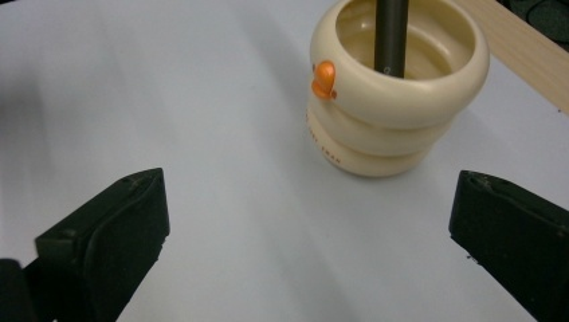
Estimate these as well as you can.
Measured from the camera, the round dark shaft near (391, 35) is 169 mm away.
The range from the camera to the spot at (176, 140) is 252 mm.
The round dark shaft near (391, 35) and the spot at (412, 140) are 63 mm apart.
Measured from the camera, the spot at (466, 218) is 85 mm away.
Of the spot at (317, 86) and the spot at (57, 306), the camera is farther from the spot at (317, 86).
Looking through the camera, the spot at (412, 140) is about 176 mm away.
The spot at (479, 243) is at a depth of 81 mm.
The distance between the lens and the spot at (412, 36) is 193 mm.
